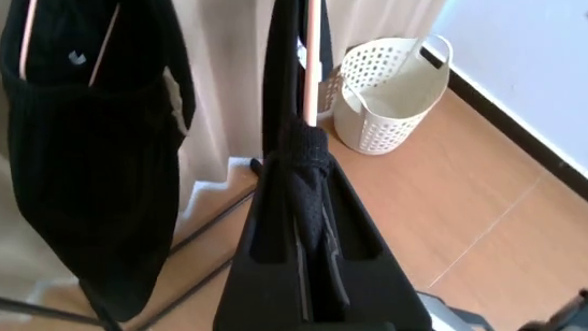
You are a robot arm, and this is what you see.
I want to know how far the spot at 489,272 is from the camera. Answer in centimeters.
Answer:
132 cm, roughly.
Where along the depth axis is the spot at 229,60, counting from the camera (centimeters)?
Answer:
87 cm or so.
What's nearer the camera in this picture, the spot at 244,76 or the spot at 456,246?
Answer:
the spot at 244,76
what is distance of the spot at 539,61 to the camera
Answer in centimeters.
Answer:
Roughly 135 cm.
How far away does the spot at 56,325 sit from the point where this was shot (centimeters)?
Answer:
Estimated at 113 cm.
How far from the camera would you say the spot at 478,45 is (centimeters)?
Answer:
Approximately 152 cm.
